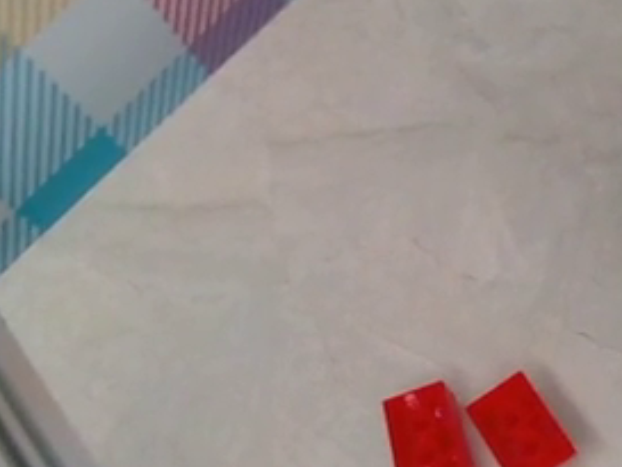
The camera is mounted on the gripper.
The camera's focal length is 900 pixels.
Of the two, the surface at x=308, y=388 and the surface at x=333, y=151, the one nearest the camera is the surface at x=308, y=388.
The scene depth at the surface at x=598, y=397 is 15.6 inches.
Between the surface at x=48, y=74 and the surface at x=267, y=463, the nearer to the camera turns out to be the surface at x=267, y=463.
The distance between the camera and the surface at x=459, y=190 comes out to 19.5 inches.
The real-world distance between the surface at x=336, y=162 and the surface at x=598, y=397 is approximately 8.8 inches.
